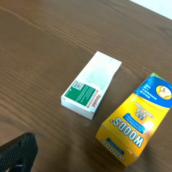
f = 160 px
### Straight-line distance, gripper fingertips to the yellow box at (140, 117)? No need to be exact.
My estimate: 12 centimeters.

